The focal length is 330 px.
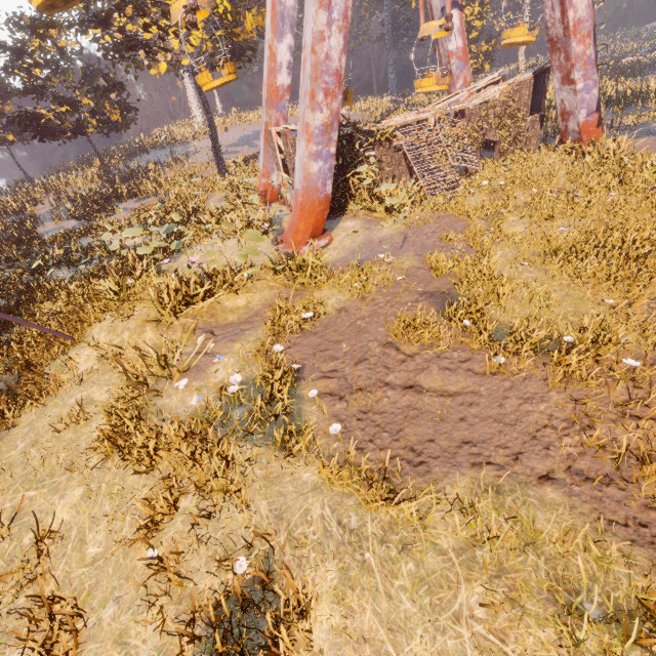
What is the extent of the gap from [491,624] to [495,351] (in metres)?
4.28

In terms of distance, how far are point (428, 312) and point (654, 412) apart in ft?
14.2

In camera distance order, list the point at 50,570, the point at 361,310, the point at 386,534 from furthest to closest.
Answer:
the point at 361,310
the point at 50,570
the point at 386,534

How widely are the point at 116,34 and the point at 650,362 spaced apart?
83.1 feet

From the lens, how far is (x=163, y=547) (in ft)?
15.0

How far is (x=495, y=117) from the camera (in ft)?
54.2

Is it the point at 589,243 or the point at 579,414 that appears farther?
the point at 589,243

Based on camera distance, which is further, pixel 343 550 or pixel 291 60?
pixel 291 60

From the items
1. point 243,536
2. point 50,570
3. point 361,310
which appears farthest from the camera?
point 361,310

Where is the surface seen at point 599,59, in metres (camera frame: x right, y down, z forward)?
(40.01, -39.56, 48.41)

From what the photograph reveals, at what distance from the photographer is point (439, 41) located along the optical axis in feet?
63.6

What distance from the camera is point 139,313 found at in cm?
969

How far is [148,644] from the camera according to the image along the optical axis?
12.8 feet

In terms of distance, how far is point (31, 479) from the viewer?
6410 mm

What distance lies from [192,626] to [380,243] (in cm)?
1143

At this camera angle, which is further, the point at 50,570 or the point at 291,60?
the point at 291,60

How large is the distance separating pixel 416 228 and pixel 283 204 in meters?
10.4

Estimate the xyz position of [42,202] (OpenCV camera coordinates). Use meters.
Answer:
(-25.44, -11.19, 29.23)

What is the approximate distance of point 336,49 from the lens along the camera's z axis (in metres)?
11.0

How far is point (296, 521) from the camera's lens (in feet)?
13.9

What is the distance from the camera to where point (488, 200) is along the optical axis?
14.1 meters

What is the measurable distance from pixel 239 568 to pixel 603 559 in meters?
4.07

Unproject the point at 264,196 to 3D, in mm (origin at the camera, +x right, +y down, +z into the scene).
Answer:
(-3808, -7956, 19812)
